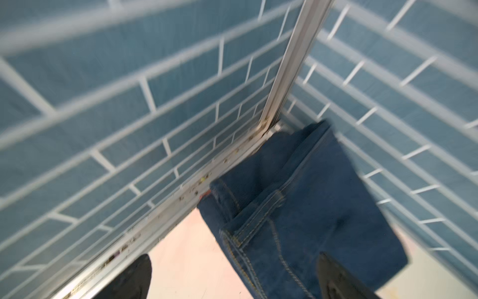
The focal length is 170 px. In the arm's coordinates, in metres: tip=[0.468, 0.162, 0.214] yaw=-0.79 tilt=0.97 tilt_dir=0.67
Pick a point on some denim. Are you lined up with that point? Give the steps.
Denim: at (289, 207)
Spot straight below the gripper: (210, 260)
Offset right in the image ≈ 0.073 m
Offset up in the image ≈ 0.045 m
Image right, in the arm's axes = (cos(yaw), sin(yaw)) = (cos(-0.79), sin(-0.79)) = (0.704, -0.710)
Image up, in the arm's axes = (-sin(yaw), cos(yaw)) = (0.710, 0.704)
Move = offset right * image right + offset up * image up = 0.073 * (0.704, -0.710) + 0.045 * (0.710, 0.704) = (0.083, -0.020) m
Target = tip + move = (0.468, 0.162) + (0.083, -0.020) = (0.551, 0.142) m
Distance to move = sqrt(0.083^2 + (-0.020)^2) = 0.085 m
Lined up (within 0.02 m)? 0.085 >= 0.02, so no
